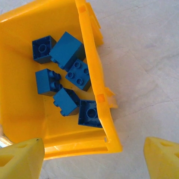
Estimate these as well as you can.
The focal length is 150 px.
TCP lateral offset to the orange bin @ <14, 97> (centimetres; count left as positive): 9.5
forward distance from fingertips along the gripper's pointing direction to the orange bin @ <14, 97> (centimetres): 8.8
